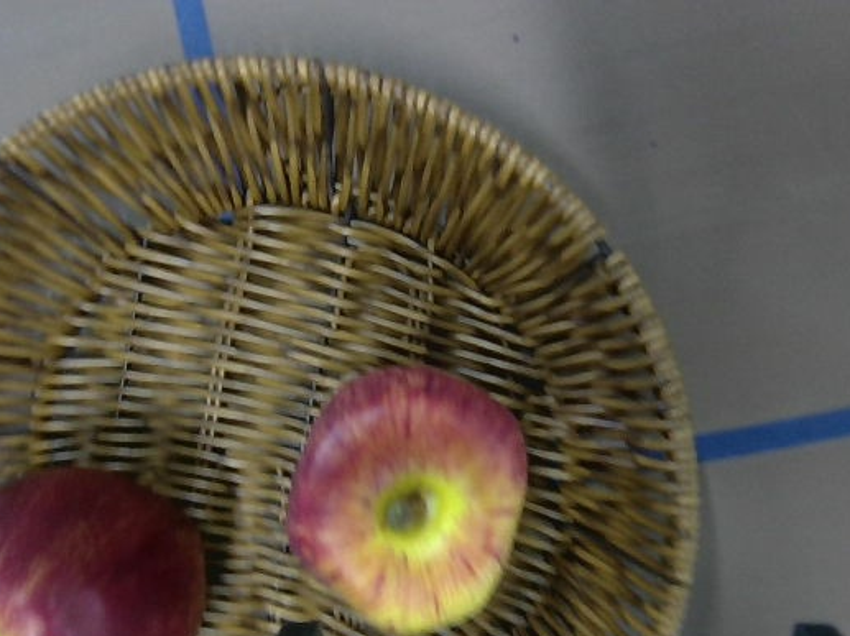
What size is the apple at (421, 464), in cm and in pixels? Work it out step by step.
True size ≈ 6.6 cm
Edge pixels: (362, 613), (456, 376)
Size in the image = √((456 − 362)² + (613 − 376)²) = 255 px
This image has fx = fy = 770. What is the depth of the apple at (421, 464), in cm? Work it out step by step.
Depth = focal length × true size / size in the image = 770 × 6.6 / 255 = 19.9 cm
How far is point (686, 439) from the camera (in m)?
0.217
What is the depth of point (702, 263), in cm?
25.2
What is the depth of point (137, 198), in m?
0.238
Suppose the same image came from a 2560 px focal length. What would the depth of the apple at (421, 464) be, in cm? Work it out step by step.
Depth = focal length × true size / size in the image = 2560 × 6.6 / 255 = 66.3 cm
